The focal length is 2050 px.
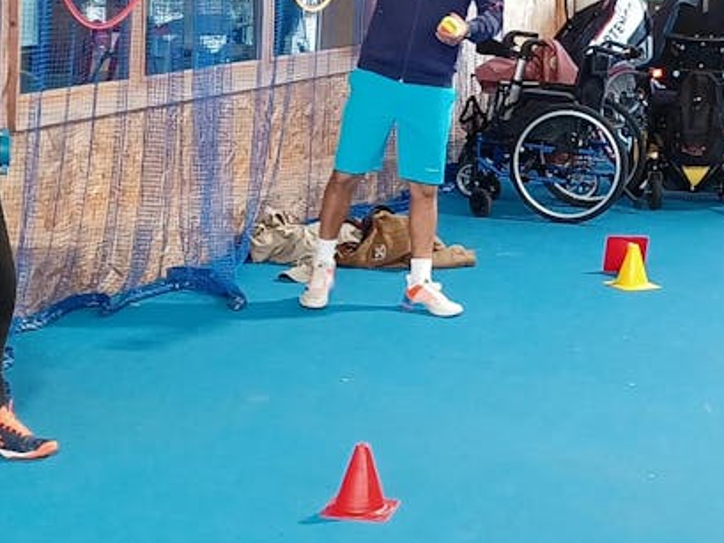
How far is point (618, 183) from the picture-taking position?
9.18m

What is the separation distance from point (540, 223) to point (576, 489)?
13.5 ft

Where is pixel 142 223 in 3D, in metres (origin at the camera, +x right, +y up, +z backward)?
(-0.75, 0.16, -7.17)

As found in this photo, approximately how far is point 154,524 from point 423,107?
2.75 metres

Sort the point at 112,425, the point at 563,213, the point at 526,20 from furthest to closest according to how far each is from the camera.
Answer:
the point at 526,20
the point at 563,213
the point at 112,425

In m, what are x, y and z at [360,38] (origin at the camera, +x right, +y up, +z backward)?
(-0.01, 1.01, -8.90)

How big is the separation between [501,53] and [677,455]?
3.97 meters

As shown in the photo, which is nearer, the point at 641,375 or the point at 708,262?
the point at 641,375

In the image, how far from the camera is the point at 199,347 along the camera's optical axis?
21.5 feet

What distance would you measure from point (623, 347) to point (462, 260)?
149 centimetres

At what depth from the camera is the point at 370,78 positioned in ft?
23.6

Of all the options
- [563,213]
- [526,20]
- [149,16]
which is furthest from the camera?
[526,20]

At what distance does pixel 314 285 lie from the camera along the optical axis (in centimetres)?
716

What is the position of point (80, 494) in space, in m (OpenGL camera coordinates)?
(-0.67, -0.53, -5.00)

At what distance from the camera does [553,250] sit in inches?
333

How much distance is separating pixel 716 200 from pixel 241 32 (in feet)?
9.76

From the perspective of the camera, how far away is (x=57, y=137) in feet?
21.8

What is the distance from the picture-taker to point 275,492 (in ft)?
16.5

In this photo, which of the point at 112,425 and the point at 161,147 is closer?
the point at 112,425

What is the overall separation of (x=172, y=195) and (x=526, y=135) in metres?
2.42

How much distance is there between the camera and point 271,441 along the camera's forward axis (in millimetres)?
5485

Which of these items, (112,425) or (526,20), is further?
(526,20)

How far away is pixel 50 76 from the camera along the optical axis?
6.66 metres
